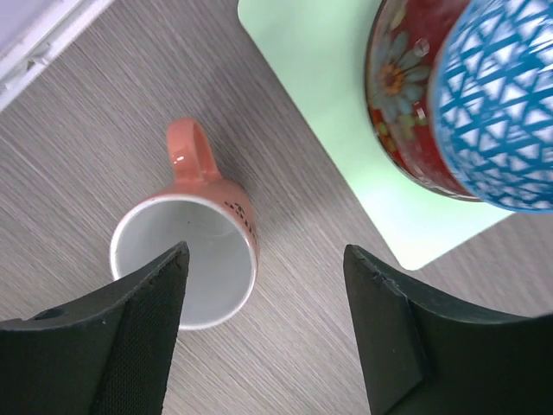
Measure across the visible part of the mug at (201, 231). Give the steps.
Actual span ≈ 5.6 cm
Edges: (143, 201), (257, 260)
Span in pixels = √((257 − 143)² + (260 − 201)²) = 128 px
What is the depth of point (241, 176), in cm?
23.1
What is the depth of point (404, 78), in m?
0.20
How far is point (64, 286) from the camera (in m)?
0.26
